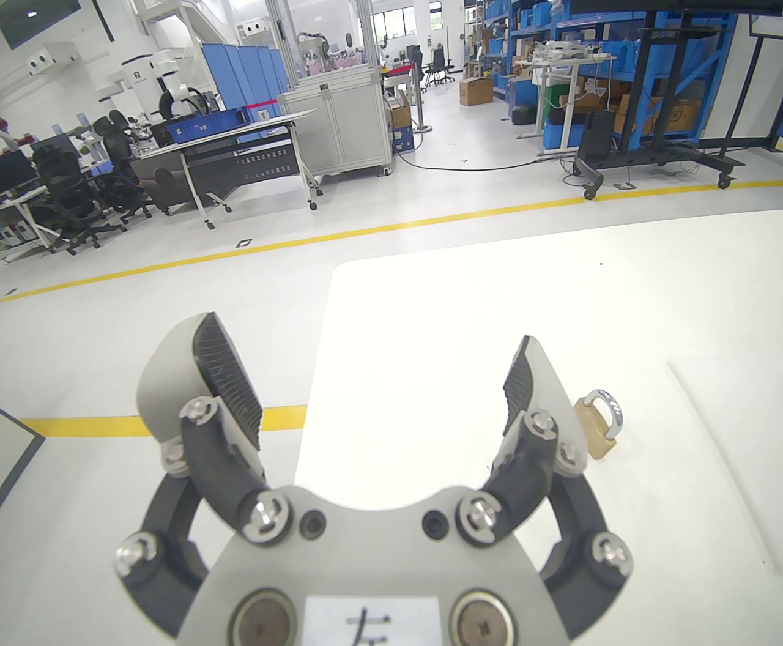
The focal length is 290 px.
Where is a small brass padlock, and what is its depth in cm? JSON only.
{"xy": [596, 424], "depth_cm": 24.8}
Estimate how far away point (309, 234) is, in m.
2.265
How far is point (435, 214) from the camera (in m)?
2.167
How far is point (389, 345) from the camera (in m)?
0.376
